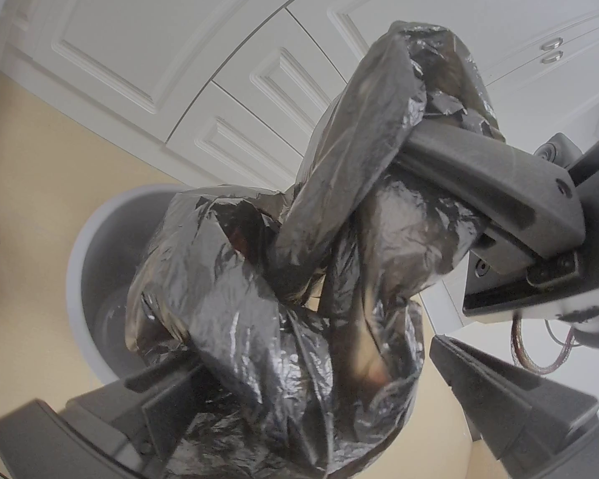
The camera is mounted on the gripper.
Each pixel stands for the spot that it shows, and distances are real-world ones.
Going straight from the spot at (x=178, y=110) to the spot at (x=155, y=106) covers 5 centimeters.
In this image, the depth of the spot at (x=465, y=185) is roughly 5 centimeters.
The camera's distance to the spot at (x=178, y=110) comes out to 37 centimeters.
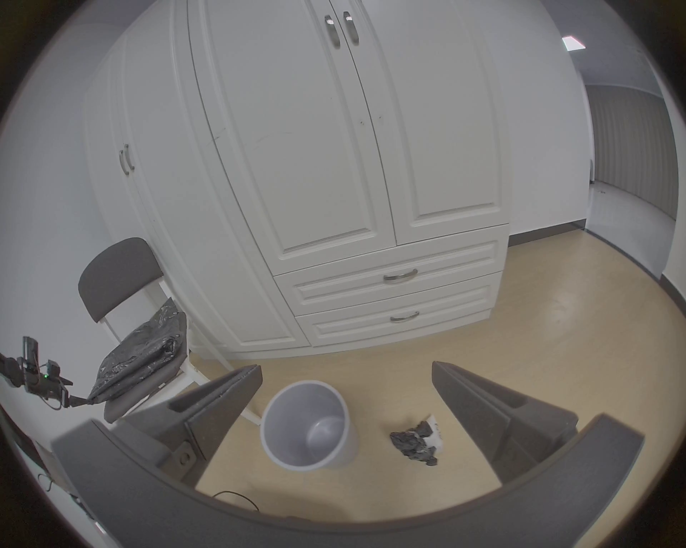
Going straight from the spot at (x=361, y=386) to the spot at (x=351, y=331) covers 22 centimeters.
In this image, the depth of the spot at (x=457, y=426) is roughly 40 centimeters.
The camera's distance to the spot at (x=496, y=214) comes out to 45 centimeters.
